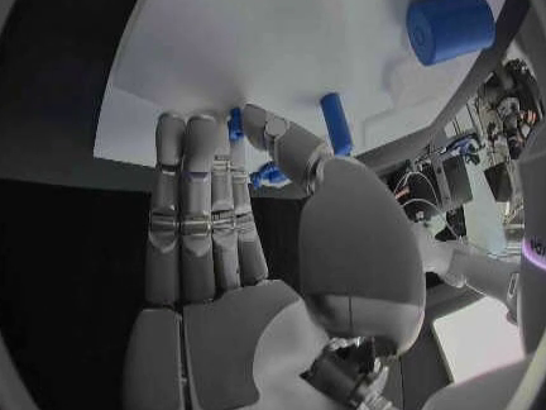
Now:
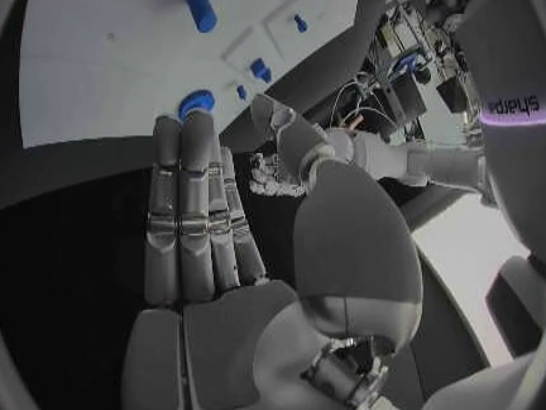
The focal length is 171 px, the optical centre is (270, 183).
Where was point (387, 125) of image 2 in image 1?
[433, 208]
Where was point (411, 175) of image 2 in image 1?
[452, 274]
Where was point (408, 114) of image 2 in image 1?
[454, 200]
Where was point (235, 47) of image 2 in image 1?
hidden
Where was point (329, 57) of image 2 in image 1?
[398, 144]
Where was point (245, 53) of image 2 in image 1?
hidden
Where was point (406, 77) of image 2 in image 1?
[458, 160]
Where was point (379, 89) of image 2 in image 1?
[430, 165]
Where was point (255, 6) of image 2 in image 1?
[364, 109]
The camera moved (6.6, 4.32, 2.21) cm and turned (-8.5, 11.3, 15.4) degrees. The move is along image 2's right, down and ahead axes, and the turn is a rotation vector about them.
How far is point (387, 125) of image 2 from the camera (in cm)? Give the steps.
Match in image 1: (433, 208)
Lens distortion: too large to triangulate
Depth by eye ~ 106.6 cm
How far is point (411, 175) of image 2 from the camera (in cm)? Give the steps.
Match in image 1: (452, 274)
Lens distortion: too large to triangulate
Depth by eye ~ 42.5 cm
